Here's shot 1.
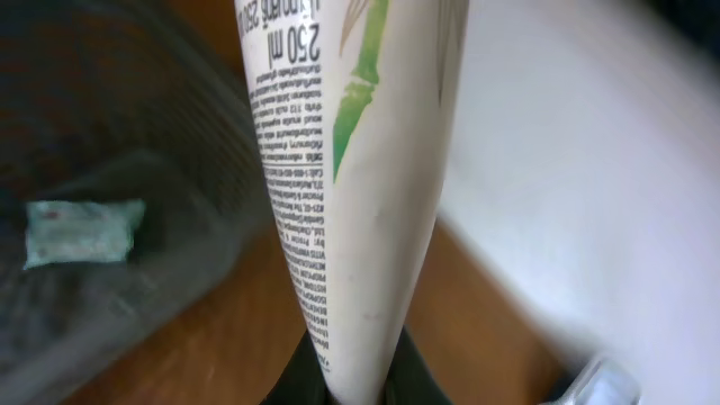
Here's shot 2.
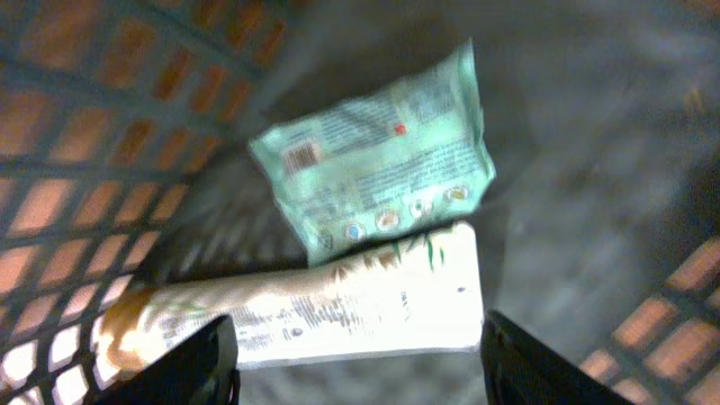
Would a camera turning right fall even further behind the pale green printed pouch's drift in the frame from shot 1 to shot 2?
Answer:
No.
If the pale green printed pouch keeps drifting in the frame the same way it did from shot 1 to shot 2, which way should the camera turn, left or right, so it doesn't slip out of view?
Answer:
Right.
